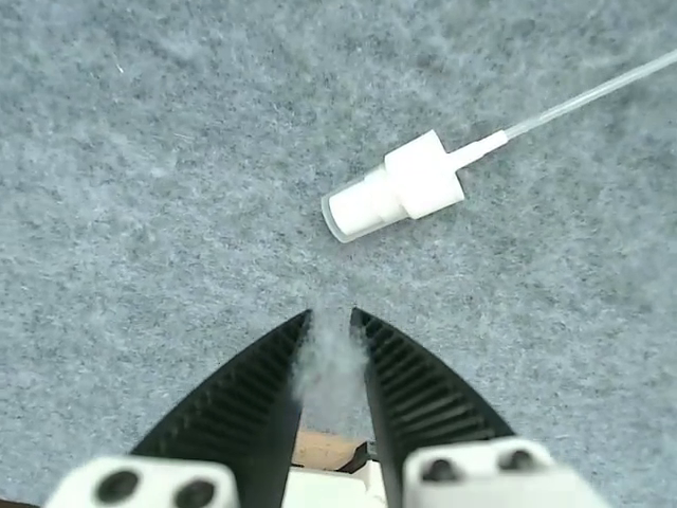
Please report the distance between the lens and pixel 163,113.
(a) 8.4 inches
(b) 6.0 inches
(b) 6.0 inches
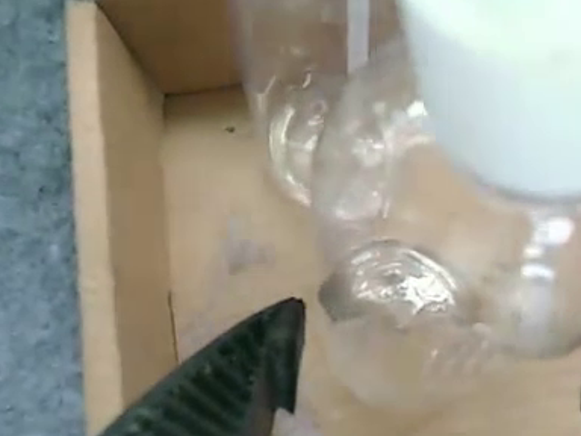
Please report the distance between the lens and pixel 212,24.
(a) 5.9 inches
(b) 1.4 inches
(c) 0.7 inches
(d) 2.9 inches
(a) 5.9 inches
